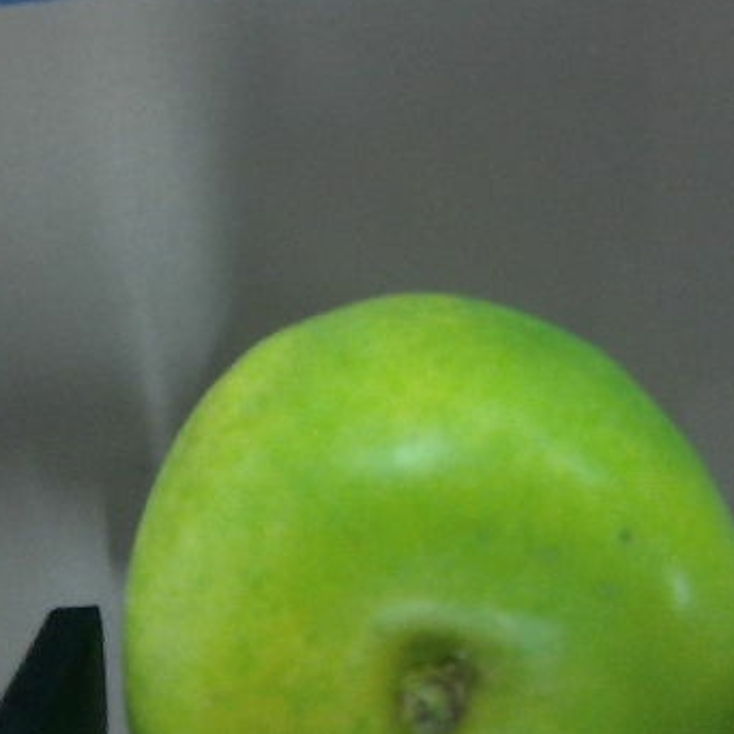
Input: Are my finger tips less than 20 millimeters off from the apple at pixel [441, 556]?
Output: no
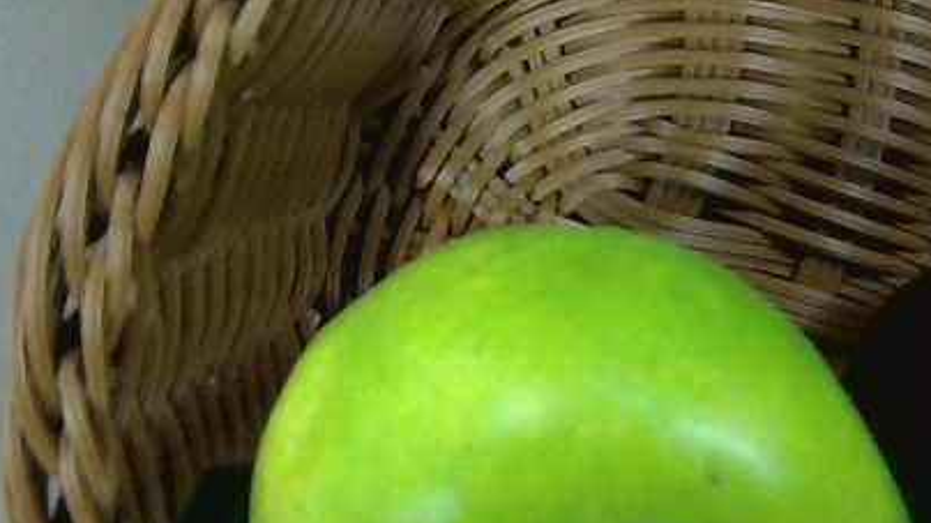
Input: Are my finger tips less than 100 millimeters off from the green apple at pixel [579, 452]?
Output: yes
